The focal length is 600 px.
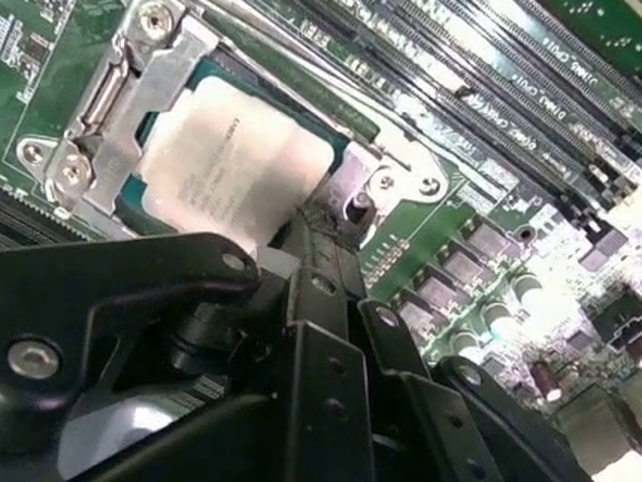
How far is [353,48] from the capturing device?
0.147 m

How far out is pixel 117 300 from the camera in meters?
0.084

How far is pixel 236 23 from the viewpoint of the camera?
5.62 inches

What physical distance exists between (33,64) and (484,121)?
4.57 inches

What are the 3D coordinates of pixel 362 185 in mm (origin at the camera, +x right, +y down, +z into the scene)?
(10, -14, 157)

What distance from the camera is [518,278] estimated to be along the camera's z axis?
179 millimetres

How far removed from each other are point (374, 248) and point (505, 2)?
0.232ft

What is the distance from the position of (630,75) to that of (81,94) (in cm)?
13.4

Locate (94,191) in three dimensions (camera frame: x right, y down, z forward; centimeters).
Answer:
(-6.2, -1.3, 15.8)

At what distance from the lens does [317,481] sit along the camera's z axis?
0.220 feet

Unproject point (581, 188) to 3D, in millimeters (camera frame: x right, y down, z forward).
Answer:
(67, -13, 160)

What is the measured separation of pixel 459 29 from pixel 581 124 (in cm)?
4.0

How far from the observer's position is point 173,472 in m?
0.066

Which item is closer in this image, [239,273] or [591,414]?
[239,273]

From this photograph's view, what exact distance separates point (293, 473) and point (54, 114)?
0.417 ft

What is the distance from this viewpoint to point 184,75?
0.144 m

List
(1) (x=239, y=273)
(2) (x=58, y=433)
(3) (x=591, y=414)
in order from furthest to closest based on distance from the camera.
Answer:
(3) (x=591, y=414)
(1) (x=239, y=273)
(2) (x=58, y=433)

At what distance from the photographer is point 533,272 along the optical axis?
0.586 ft

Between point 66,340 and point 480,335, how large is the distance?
0.473ft

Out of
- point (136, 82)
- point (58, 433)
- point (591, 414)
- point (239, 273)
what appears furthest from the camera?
point (591, 414)

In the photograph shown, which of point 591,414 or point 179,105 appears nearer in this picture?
point 179,105

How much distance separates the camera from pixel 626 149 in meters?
0.154

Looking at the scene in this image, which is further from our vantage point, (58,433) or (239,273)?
(239,273)
